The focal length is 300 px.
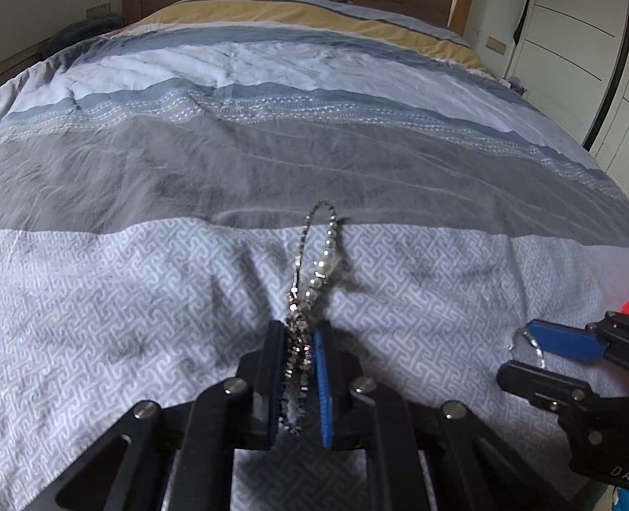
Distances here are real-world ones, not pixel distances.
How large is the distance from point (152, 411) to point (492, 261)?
0.19 m

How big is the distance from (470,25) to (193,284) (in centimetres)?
202.8

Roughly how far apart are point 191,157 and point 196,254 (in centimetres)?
9.7

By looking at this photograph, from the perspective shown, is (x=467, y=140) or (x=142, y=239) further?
(x=467, y=140)

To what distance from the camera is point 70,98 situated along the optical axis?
0.876ft

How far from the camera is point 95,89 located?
0.940 ft

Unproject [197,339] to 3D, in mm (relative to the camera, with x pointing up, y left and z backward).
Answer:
(-33, 45, -105)

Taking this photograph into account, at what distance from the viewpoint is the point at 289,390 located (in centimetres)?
10.1

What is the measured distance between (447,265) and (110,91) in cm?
43.0

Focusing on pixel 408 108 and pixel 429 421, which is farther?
pixel 408 108

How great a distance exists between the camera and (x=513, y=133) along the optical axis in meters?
0.39

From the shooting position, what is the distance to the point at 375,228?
0.16 metres

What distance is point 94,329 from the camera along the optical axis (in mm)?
97

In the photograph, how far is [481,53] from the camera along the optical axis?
133.0 cm

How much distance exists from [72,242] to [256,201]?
0.11 m

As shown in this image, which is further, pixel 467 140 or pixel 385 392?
pixel 467 140

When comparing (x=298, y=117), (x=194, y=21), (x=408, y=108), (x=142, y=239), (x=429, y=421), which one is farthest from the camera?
(x=194, y=21)

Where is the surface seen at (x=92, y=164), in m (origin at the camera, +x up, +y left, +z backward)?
(0.070, 0.171, -0.173)

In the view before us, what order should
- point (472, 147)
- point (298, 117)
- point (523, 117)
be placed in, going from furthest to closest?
1. point (523, 117)
2. point (472, 147)
3. point (298, 117)

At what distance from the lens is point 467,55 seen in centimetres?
94.9

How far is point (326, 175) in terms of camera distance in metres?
0.19

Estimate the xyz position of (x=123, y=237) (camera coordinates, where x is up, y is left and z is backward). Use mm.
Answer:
(9, 101, -132)

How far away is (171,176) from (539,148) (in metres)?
0.55
